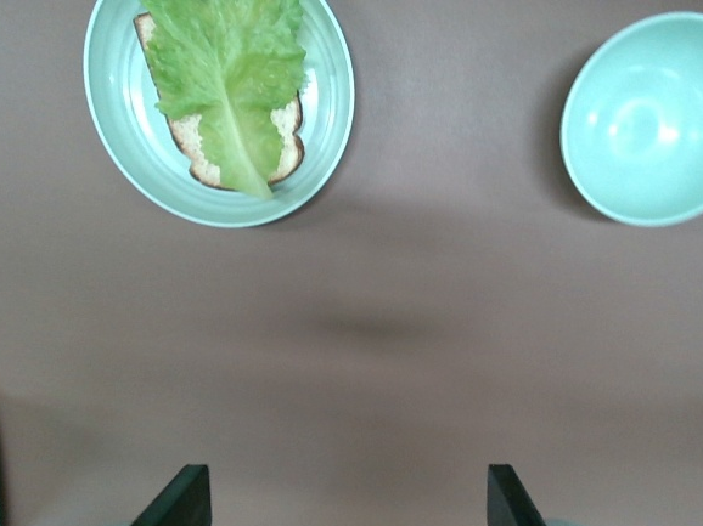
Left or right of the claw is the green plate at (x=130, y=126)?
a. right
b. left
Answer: b
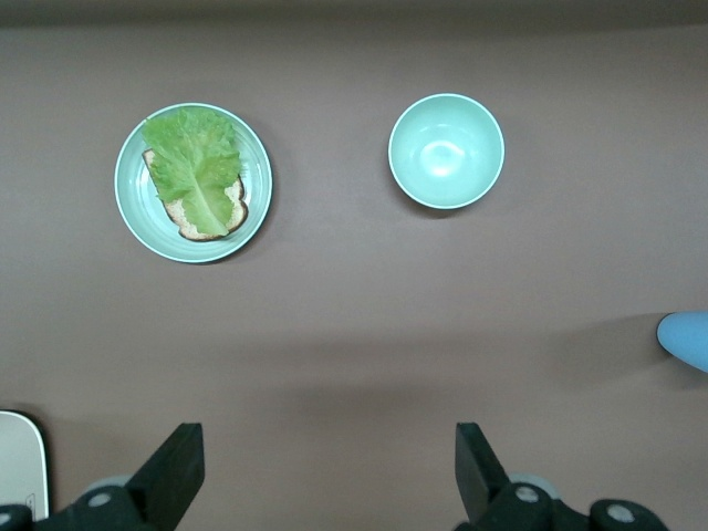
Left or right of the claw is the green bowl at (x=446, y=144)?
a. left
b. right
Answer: b
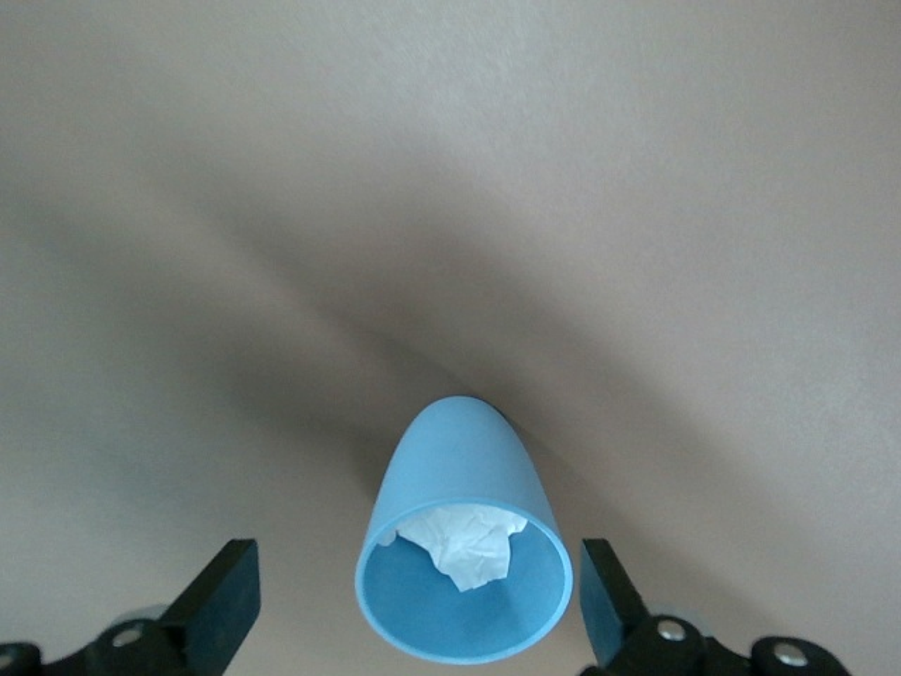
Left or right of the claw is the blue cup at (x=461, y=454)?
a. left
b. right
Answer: b
